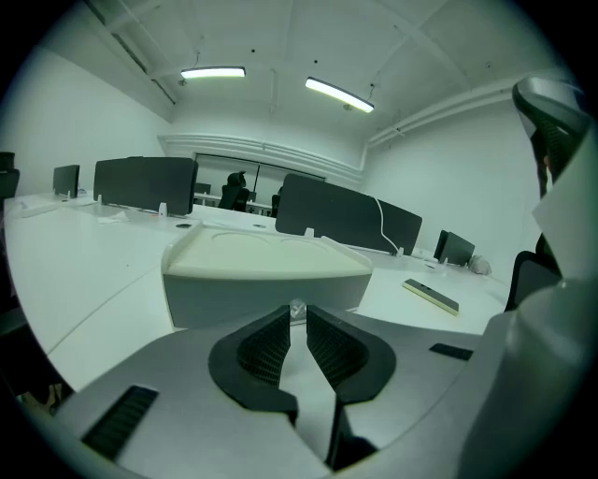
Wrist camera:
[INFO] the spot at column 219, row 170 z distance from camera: 3.25 metres
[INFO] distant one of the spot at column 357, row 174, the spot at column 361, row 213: the spot at column 357, row 174
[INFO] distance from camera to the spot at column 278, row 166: 3.55 metres
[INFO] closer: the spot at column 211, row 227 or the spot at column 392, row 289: the spot at column 211, row 227
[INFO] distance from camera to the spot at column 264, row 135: 2.77 metres
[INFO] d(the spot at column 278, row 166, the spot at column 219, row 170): 1.62 metres
